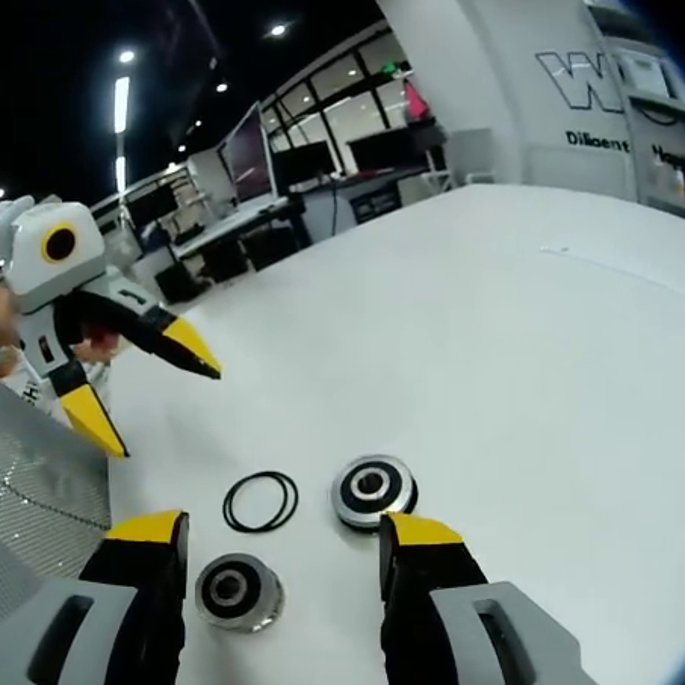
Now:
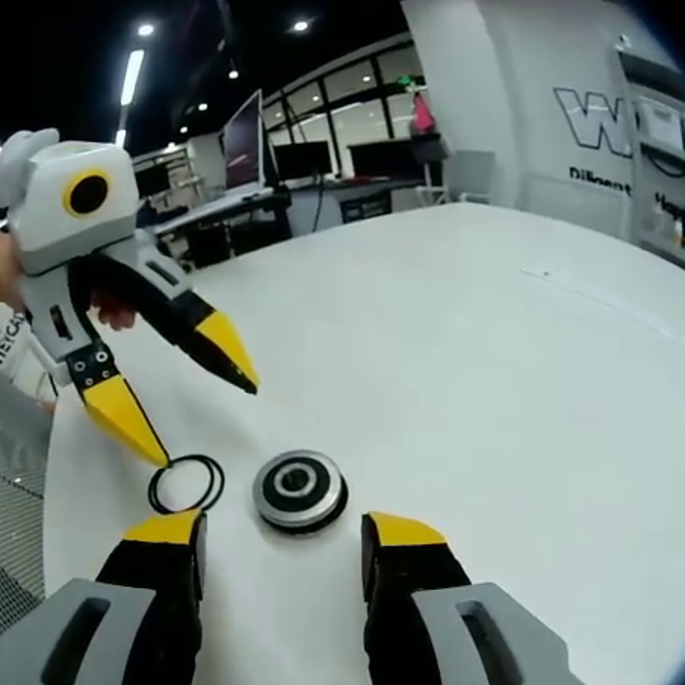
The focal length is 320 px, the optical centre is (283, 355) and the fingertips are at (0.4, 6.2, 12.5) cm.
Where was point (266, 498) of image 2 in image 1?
[345, 503]
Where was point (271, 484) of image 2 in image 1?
[348, 490]
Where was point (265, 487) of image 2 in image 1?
[343, 493]
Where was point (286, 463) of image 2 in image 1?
[360, 468]
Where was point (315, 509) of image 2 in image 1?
[391, 509]
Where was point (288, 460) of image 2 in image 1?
[361, 465]
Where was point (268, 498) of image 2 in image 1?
[347, 502]
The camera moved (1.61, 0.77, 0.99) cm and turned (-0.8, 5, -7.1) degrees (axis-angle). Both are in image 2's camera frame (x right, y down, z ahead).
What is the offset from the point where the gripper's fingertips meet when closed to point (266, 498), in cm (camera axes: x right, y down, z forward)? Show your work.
In image 1: (345, 503)
Lens distortion: too large to triangulate
Depth ≈ 13.4 cm
Right of the camera ≈ -0.8 cm
Down from the camera ≈ 6.4 cm
From the fingertips = (right, down, depth) − fingertips = (-0.8, 6.4, 13.4) − (0.4, 6.2, 12.5) = (-1.2, 0.2, 0.9) cm
Between the fingers? maybe
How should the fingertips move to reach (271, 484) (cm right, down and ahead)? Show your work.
In image 1: (348, 490)
Lens distortion: too large to triangulate
Depth ≈ 13.9 cm
Right of the camera ≈ -0.6 cm
Down from the camera ≈ 5.9 cm
From the fingertips = (right, down, depth) − fingertips = (-0.6, 5.9, 13.9) − (0.4, 6.2, 12.5) = (-1.0, -0.3, 1.4) cm
Between the fingers? maybe
